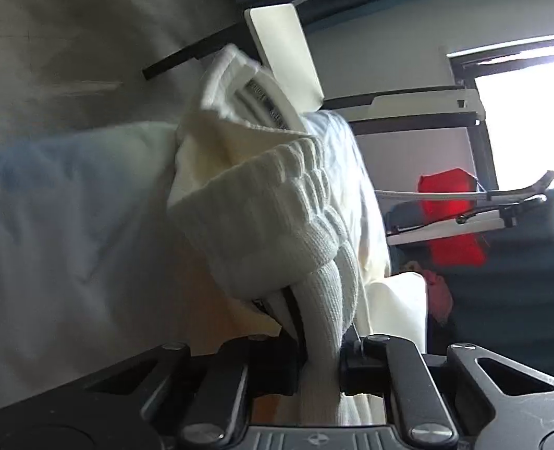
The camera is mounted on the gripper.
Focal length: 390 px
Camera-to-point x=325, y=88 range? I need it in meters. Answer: 1.89 m
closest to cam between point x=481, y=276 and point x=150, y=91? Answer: Point x=150, y=91
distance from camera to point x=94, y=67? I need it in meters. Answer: 1.03 m
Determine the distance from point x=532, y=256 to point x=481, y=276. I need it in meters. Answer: 0.27 m
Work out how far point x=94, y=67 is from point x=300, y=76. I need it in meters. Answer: 0.65 m
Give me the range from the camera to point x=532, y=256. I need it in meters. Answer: 1.52 m
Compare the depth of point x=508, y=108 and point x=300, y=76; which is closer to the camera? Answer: Point x=300, y=76
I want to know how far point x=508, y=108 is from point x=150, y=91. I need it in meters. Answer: 1.57 m
